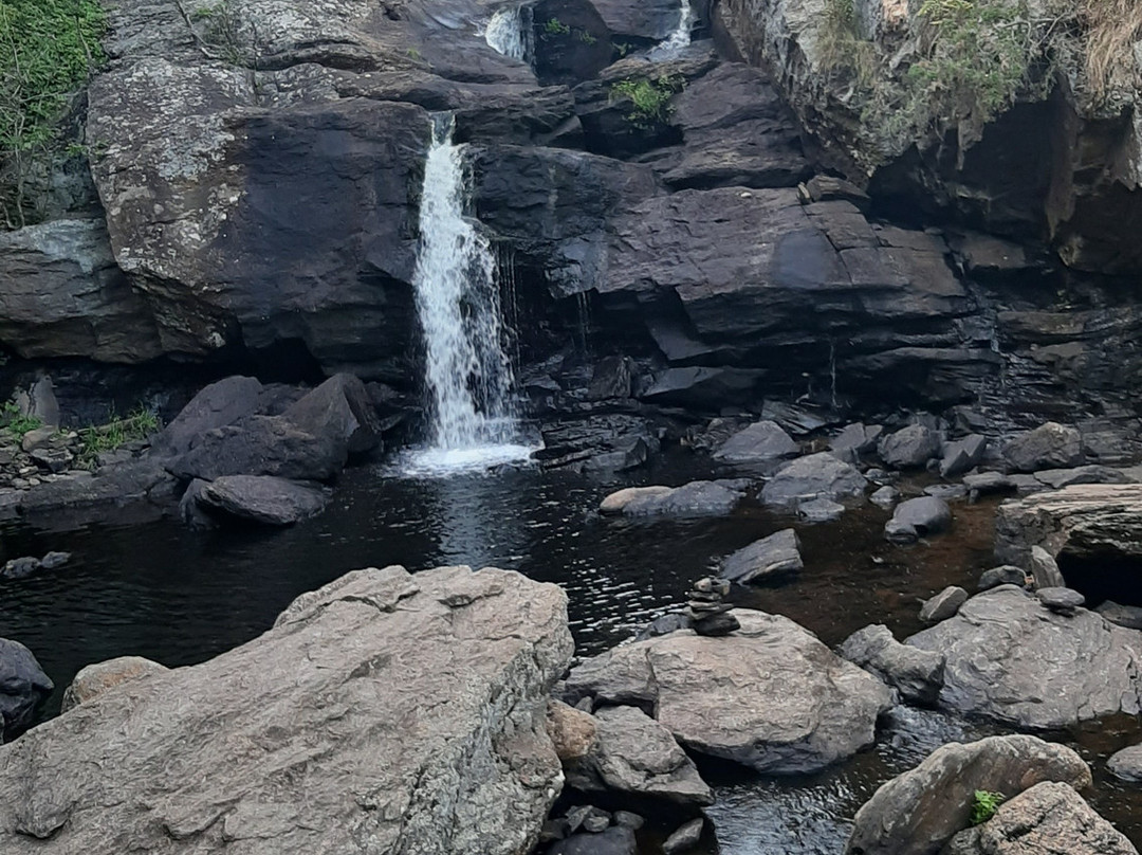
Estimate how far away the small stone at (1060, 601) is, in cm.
731.2
